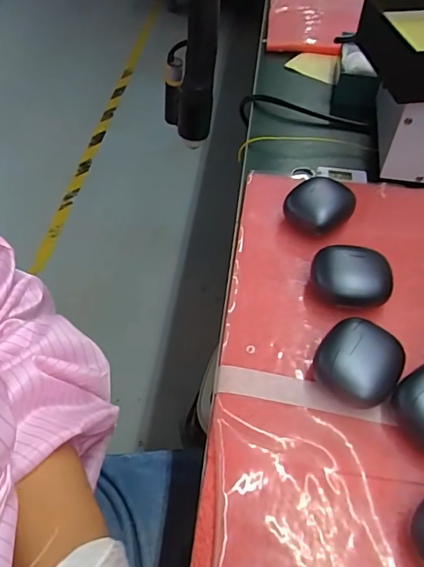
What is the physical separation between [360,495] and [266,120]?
408 mm

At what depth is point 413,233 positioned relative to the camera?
0.387 m

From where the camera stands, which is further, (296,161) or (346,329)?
(296,161)

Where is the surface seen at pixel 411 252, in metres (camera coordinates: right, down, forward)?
(0.163, -0.025, 0.374)

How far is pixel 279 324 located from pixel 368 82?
0.324 m

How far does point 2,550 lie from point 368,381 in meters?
0.211

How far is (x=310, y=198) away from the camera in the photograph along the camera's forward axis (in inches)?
14.73

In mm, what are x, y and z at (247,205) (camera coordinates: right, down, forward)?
(32, -70, 409)

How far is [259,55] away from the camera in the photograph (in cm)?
63.8

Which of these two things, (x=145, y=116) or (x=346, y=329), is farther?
(x=145, y=116)

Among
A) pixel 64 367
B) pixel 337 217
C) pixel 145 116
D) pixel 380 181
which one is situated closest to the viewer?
pixel 64 367

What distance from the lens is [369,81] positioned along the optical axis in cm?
49.8

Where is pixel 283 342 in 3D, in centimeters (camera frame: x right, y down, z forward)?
(5.0, 4.1, 32.1)

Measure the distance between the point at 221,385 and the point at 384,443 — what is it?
0.107m

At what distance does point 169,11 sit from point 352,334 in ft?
7.876

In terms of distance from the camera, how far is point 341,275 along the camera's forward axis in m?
0.329

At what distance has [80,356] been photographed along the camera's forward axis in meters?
0.254

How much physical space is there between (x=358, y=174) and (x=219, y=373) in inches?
9.75

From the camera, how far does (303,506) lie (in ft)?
0.842

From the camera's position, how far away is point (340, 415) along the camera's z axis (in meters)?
0.289

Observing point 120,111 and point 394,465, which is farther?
point 120,111

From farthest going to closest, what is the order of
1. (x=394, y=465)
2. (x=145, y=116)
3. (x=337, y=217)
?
(x=145, y=116) → (x=337, y=217) → (x=394, y=465)

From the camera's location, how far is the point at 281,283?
352 mm
